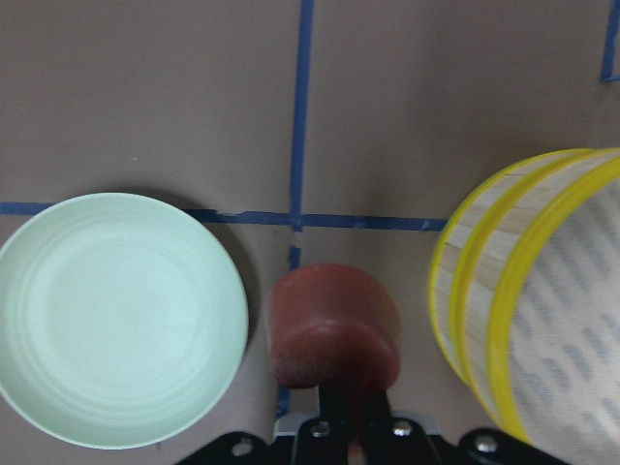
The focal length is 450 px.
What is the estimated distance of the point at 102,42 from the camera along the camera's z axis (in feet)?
1.125

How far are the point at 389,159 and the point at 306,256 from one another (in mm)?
104

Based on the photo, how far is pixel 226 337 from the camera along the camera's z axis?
35.9 centimetres

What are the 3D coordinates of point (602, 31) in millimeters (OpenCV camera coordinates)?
(233, -163, 359)

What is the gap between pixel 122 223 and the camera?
0.352 m

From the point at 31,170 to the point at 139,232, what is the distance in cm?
9.7

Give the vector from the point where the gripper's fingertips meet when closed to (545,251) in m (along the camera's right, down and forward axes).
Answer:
(0.133, -0.047, 0.120)

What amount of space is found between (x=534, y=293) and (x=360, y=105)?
0.616 ft

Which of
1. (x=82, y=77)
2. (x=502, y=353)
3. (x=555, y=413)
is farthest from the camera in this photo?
(x=82, y=77)

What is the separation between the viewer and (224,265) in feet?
1.135

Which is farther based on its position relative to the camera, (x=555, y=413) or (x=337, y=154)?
(x=337, y=154)

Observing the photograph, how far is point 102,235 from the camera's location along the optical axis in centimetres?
35.4

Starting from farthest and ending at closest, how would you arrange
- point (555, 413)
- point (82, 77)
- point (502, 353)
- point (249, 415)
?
1. point (249, 415)
2. point (82, 77)
3. point (555, 413)
4. point (502, 353)

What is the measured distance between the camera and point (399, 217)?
0.369 metres

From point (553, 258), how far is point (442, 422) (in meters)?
0.189

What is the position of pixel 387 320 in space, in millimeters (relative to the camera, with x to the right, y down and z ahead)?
(24, 27, 140)

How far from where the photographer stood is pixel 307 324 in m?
0.132

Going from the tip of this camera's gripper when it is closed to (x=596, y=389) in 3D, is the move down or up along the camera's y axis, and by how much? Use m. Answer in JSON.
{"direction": "down", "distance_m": 0.047}

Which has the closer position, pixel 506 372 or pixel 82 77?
pixel 506 372

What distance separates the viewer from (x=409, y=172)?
36.5 cm

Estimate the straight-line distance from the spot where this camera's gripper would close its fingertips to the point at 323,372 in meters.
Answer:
0.030

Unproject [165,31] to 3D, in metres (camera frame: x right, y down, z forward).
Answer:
(-0.113, -0.156, 0.344)

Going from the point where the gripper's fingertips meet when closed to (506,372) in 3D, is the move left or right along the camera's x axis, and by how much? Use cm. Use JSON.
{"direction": "right", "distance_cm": 10.3}

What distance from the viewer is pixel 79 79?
1.132 feet

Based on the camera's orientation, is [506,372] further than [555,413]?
No

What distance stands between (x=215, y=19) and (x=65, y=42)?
11.6 centimetres

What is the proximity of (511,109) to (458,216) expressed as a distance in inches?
3.90
